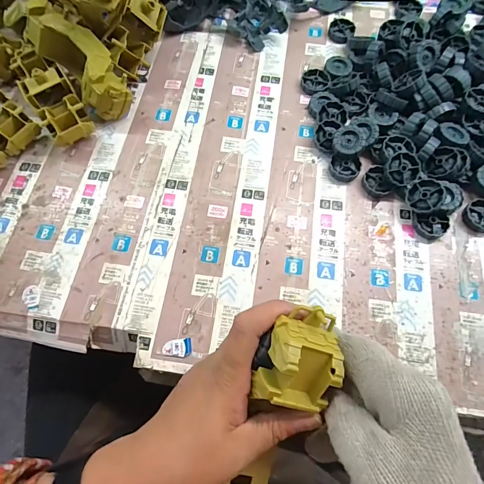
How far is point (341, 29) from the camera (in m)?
0.510
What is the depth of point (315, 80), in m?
0.474
